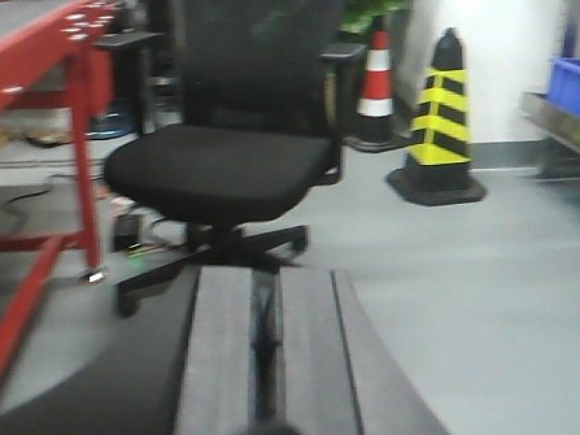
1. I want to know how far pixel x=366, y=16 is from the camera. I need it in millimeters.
2607 millimeters
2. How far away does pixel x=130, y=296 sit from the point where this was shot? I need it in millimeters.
1642 millimeters
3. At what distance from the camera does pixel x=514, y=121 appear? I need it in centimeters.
261.9 centimeters
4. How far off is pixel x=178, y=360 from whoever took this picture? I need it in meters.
0.087 meters
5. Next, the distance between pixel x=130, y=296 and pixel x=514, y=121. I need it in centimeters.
173.6 centimeters
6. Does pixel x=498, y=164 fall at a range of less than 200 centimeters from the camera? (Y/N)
N
